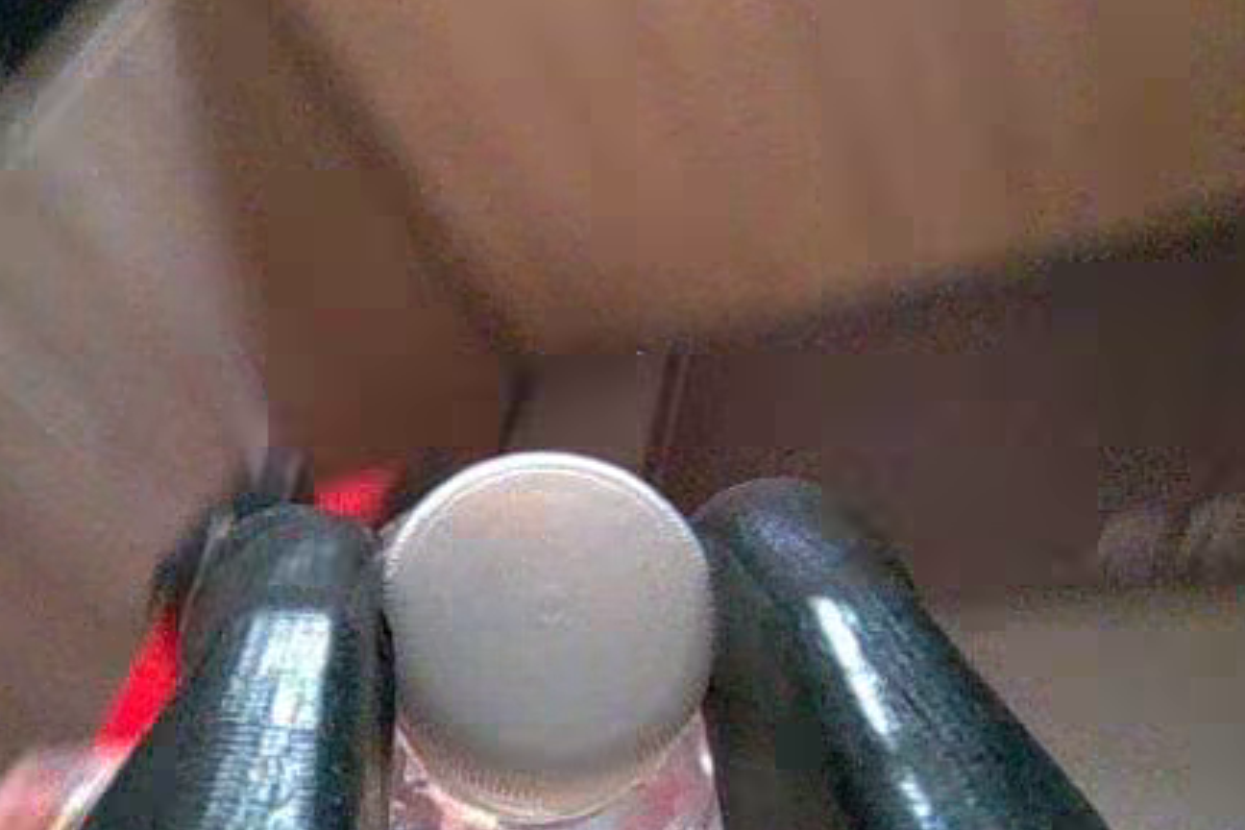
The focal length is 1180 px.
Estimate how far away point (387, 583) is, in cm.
9.2
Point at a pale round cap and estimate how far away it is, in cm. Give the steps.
Position in the image: (551, 609)
Endpoints: (549, 453), (549, 814)
Size in pixels = 814 - 453 = 361 px
True size ≈ 2.8 cm
Distance = focal length × true size / size in pixels = 1180 × 2.8 / 361 = 9.2 cm
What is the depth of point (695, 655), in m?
0.090
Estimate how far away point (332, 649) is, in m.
0.074
